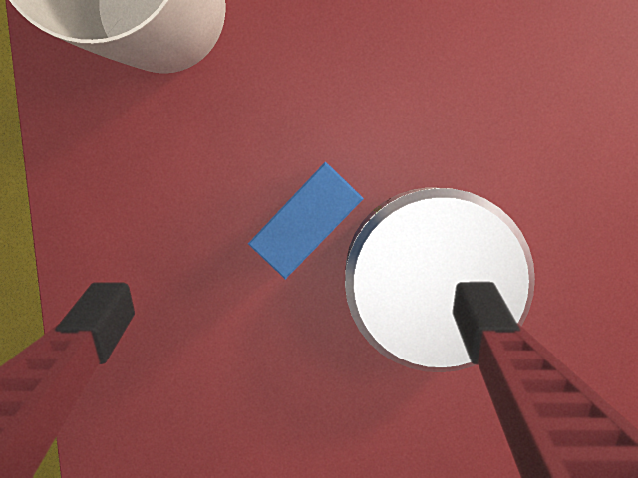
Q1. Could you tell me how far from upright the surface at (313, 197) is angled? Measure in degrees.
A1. 90

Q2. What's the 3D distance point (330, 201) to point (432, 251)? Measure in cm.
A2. 5.7

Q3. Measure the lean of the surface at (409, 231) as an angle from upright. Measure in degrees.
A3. 90

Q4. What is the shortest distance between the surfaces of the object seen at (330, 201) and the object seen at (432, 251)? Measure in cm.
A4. 1.0

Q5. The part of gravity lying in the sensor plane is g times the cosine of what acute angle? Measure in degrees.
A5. 82

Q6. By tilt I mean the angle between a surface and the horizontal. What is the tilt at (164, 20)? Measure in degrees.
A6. 89

